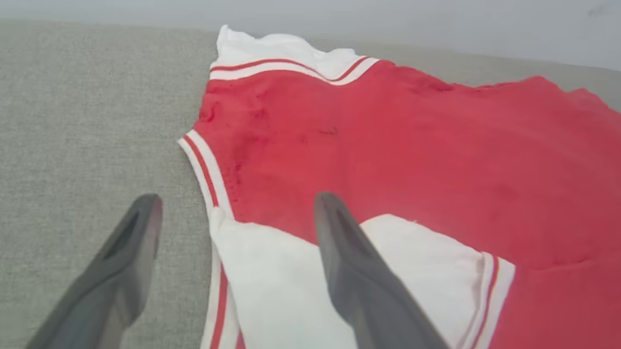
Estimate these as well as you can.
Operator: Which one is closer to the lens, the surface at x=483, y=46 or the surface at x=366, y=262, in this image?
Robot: the surface at x=366, y=262
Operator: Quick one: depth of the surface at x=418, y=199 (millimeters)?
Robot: 263 mm
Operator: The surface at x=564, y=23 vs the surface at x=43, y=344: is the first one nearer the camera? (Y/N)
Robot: N
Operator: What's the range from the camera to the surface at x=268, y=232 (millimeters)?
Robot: 204 mm
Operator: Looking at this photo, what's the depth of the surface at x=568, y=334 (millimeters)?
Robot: 218 mm
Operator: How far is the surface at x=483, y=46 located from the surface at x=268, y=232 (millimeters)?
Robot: 690 mm
